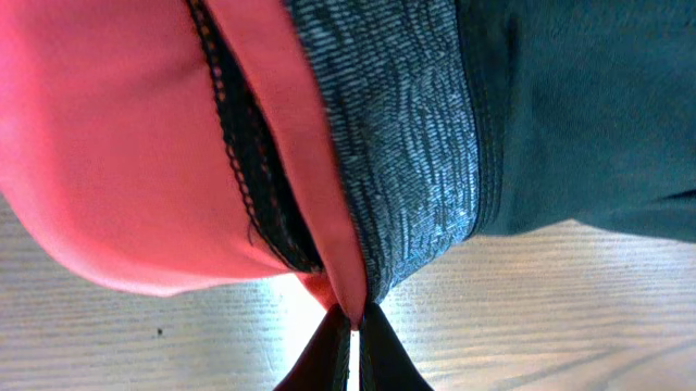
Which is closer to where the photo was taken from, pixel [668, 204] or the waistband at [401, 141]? waistband at [401, 141]
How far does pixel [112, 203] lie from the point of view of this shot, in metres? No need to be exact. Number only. 0.10
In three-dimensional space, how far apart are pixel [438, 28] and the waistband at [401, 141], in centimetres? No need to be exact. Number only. 3
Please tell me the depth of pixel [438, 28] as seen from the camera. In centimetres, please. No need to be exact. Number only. 9
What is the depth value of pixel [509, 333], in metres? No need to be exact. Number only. 0.19
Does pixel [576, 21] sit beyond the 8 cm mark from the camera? Yep
